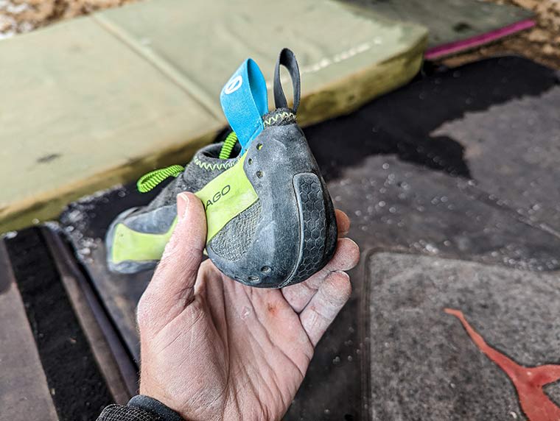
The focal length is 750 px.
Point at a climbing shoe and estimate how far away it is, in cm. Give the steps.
Location: (243, 192)
Opposite edges: (135, 271), (301, 130)
Size in the image = √((301 - 135)² + (271 - 130)²) = 218 px
True size ≈ 15.3 cm
Distance from the camera = focal length · true size / size in the image = 750 · 15.3 / 218 = 52.6 cm
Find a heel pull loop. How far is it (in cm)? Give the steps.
Location: (295, 79)
Opposite edges: (286, 107), (287, 48)
Size in the image = √((287 - 286)² + (107 - 48)²) = 59 px
True size ≈ 4.2 cm
Distance from the camera = focal length · true size / size in the image = 750 · 4.2 / 59 = 53.4 cm
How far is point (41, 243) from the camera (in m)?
0.79
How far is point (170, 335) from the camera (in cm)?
53.5
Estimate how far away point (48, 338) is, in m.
0.69
